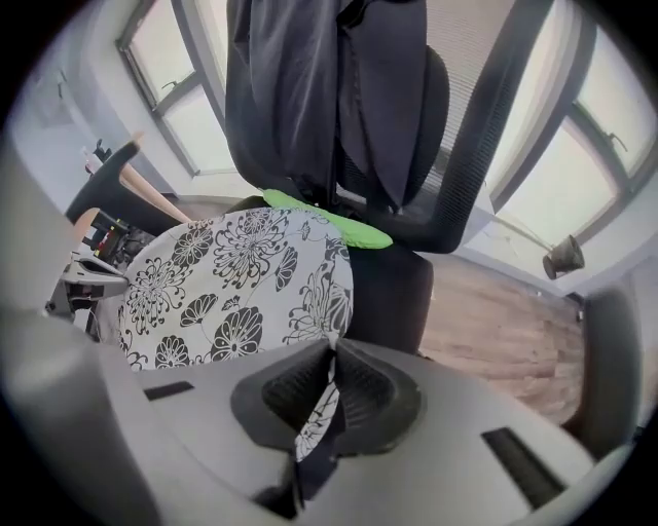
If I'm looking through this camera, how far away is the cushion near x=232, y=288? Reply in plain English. The cushion near x=232, y=288 lies at roughly 20.4 cm from the camera.
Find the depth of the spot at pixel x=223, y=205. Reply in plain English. The camera depth at the spot at pixel x=223, y=205 is 102.6 cm.
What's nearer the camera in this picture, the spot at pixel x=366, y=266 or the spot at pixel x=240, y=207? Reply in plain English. Depth-wise, of the spot at pixel x=366, y=266 and the spot at pixel x=240, y=207, the nearer is the spot at pixel x=366, y=266.
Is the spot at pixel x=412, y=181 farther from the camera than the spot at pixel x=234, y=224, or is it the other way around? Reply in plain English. In this photo, of the spot at pixel x=412, y=181 and the spot at pixel x=234, y=224, the more distant one is the spot at pixel x=234, y=224.
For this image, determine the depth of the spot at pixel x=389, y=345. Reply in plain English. The spot at pixel x=389, y=345 sits 16.5 cm from the camera.
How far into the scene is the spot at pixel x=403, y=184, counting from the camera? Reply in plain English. Along the camera's viewing axis, the spot at pixel x=403, y=184 is 14.5 cm out.
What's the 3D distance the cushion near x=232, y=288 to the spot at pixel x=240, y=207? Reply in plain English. The direct distance between the cushion near x=232, y=288 and the spot at pixel x=240, y=207 works out to 22.5 cm.
